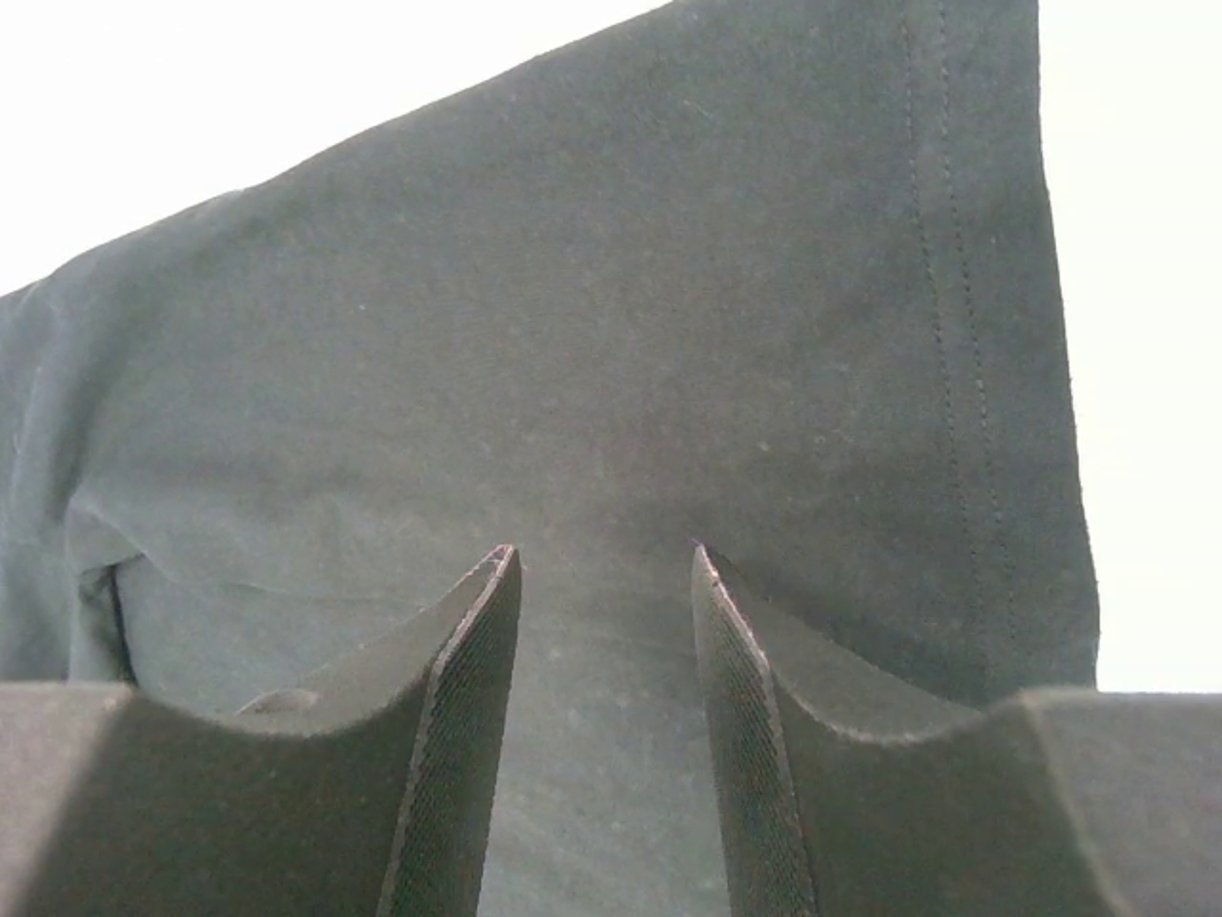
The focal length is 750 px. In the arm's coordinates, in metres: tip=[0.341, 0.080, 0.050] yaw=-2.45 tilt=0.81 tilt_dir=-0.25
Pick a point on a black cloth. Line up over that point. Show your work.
Black cloth: pixel (701, 277)
Spot straight below the gripper: (687, 516)
Error right in the picture ~ 0.003 m
Error up in the picture ~ 0.055 m
Picture right, in the arm's axes = (cos(yaw), sin(yaw)) = (cos(-2.45), sin(-2.45)) = (-0.770, -0.638)
Picture up, in the arm's axes = (-sin(yaw), cos(yaw)) = (0.638, -0.770)
Move = error right * picture right + error up * picture up = 0.003 * (-0.770, -0.638) + 0.055 * (0.638, -0.770) = (0.033, -0.044) m
Target = tip + move = (0.341, 0.080) + (0.033, -0.044) = (0.374, 0.036) m
Distance to move = sqrt(0.033**2 + (-0.044)**2) = 0.055 m
Lined up before moving (within 0.02 m)? 0.055 >= 0.02, so no
